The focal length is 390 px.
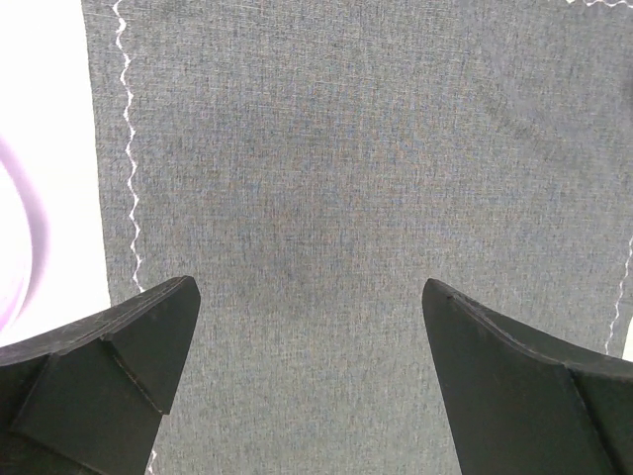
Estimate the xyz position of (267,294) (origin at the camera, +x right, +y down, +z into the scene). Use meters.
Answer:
(-0.041, 0.040, 0.296)

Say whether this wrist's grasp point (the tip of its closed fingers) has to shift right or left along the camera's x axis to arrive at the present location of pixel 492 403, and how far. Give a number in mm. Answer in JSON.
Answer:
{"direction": "right", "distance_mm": 45}

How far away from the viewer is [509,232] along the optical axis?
0.341 metres

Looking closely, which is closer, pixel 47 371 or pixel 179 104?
pixel 47 371

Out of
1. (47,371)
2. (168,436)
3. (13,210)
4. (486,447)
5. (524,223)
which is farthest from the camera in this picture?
(524,223)

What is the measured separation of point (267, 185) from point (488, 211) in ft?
0.622

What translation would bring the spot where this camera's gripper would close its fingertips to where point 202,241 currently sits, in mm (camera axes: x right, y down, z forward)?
(-80, -16, 126)

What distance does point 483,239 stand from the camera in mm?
336

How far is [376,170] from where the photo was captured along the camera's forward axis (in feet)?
0.974

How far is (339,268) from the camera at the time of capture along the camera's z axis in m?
0.308

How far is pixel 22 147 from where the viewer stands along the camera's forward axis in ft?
0.773

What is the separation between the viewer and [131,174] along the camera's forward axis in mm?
254

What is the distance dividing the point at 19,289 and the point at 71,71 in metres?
0.137

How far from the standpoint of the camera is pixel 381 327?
1.080 feet

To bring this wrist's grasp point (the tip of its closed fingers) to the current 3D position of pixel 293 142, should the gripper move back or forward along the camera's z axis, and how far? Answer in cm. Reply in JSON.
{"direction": "forward", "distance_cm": 12.7}

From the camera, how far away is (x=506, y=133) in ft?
1.044

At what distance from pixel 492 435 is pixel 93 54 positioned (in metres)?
0.280

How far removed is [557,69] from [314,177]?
225 millimetres

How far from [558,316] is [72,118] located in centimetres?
44.0

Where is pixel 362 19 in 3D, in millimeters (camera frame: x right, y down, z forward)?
(29, -155, 269)

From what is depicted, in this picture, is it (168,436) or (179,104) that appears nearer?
(179,104)

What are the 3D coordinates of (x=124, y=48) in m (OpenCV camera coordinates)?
(-0.122, -0.119, 0.237)

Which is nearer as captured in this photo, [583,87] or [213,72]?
[213,72]

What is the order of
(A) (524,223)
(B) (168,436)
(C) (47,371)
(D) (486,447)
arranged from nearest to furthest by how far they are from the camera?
(C) (47,371) → (D) (486,447) → (B) (168,436) → (A) (524,223)

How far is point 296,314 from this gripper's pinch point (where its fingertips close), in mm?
162

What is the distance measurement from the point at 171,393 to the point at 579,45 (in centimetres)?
38.8

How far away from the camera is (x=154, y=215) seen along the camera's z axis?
10.39 inches
